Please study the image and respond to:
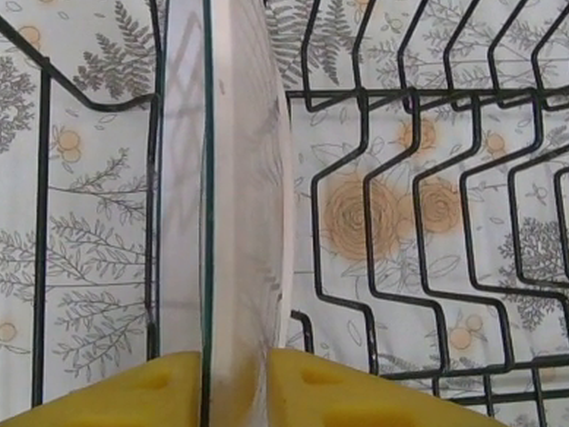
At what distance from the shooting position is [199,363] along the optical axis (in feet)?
0.283

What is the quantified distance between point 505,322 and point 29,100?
0.268 meters

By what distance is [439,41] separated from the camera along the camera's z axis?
0.325 metres

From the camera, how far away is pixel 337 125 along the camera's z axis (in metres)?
0.305

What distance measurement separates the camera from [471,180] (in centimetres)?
31.8

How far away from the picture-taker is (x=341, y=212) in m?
0.300

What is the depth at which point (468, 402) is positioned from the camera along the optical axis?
301 millimetres

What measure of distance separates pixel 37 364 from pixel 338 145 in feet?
0.592

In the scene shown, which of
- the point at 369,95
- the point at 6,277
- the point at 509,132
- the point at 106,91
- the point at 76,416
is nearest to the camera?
the point at 76,416

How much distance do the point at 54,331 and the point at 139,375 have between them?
202 millimetres

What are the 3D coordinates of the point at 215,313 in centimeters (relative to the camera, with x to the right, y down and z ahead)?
(-1.0, 1.5, 8.7)

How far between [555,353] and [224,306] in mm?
278

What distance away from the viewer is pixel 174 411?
7.2 cm

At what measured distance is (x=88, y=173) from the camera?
27.3 centimetres

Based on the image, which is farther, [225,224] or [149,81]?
[149,81]

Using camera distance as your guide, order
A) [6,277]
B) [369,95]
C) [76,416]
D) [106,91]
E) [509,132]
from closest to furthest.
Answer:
[76,416], [6,277], [106,91], [369,95], [509,132]

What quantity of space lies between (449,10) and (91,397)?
1.033 feet

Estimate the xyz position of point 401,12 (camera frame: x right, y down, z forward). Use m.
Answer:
(0.066, -0.114, 0.322)

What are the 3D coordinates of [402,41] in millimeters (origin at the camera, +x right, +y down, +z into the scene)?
(65, -94, 313)

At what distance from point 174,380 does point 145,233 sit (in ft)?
0.665

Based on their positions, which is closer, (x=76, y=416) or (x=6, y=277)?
(x=76, y=416)

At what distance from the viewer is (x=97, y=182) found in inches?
10.77

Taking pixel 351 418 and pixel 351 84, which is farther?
pixel 351 84
